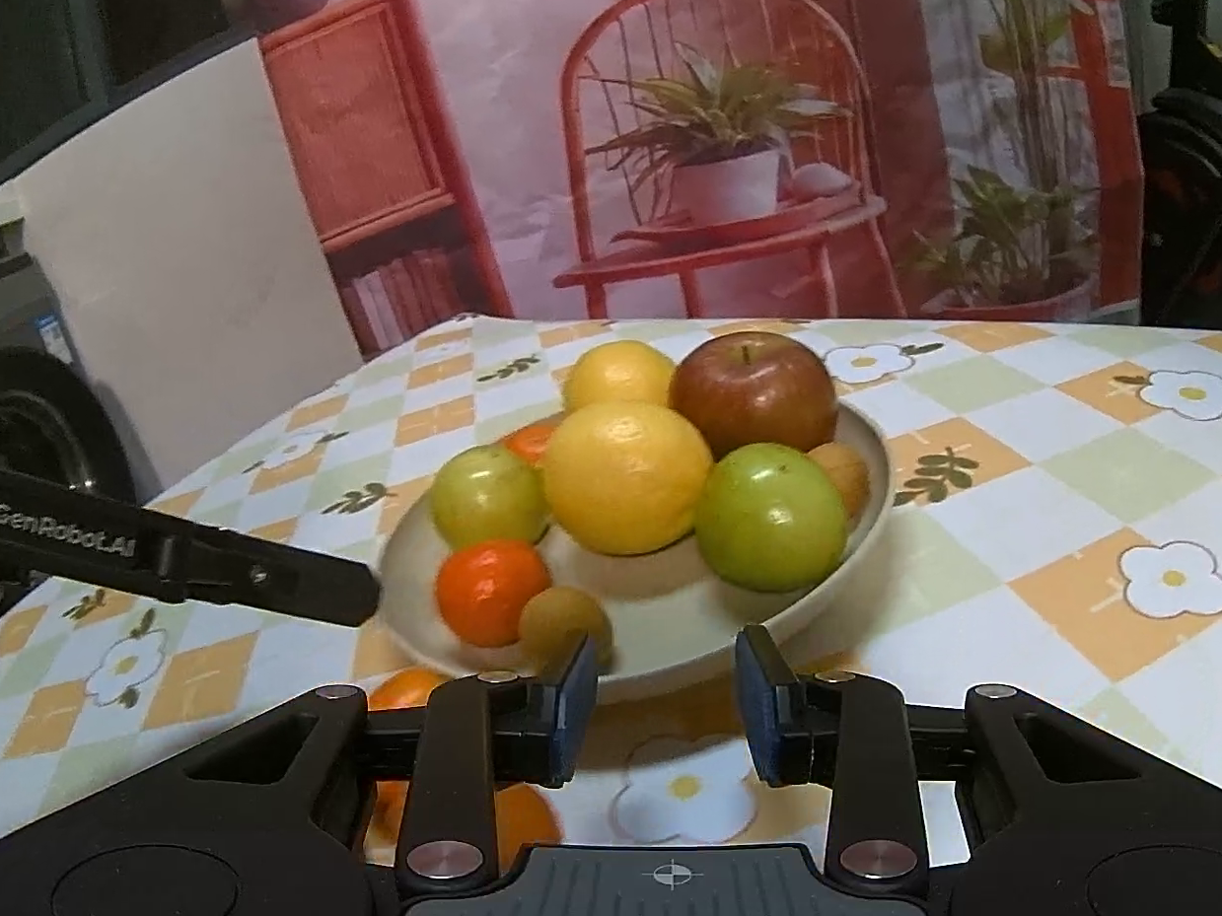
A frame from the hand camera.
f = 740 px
The z-distance from the camera to the small brownish-yellow fruit @ (562, 607) is 0.22 m.
The span of the green apple @ (771, 528) from edge to edge is 0.05 m.
By my estimate, the green apple @ (771, 528) is 0.22 m from the camera.
